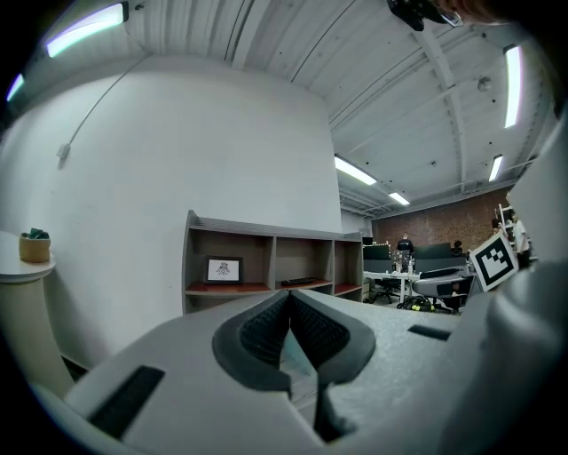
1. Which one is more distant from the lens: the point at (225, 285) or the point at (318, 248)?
That would be the point at (318, 248).
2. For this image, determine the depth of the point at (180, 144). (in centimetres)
About 49.8cm from the camera.
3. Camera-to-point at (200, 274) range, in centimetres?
Maybe 46.7cm.
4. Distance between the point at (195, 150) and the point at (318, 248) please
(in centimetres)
I get 81.0cm.
